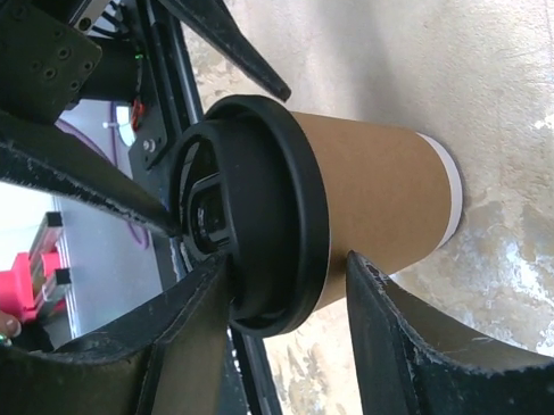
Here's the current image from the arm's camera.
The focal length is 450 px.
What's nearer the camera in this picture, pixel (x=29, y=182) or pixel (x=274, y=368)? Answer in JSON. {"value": "pixel (x=29, y=182)"}
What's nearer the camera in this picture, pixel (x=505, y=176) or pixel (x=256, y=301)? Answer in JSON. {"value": "pixel (x=256, y=301)"}
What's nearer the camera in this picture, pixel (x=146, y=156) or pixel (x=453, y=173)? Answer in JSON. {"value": "pixel (x=453, y=173)"}
